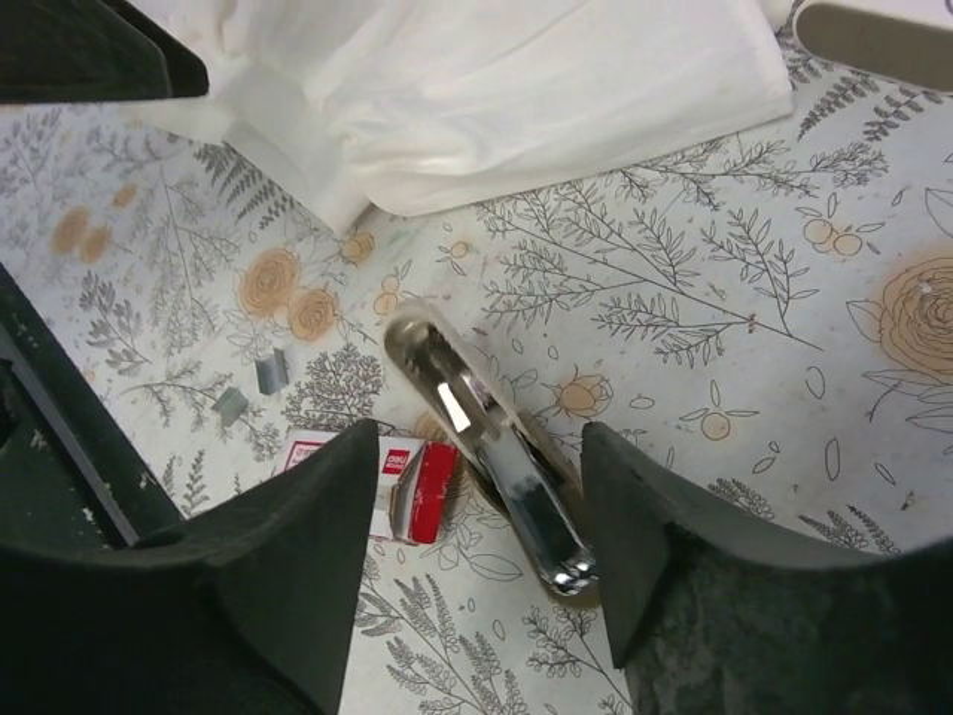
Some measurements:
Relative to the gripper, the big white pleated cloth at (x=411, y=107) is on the left.
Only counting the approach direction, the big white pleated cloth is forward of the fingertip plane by 16 centimetres.
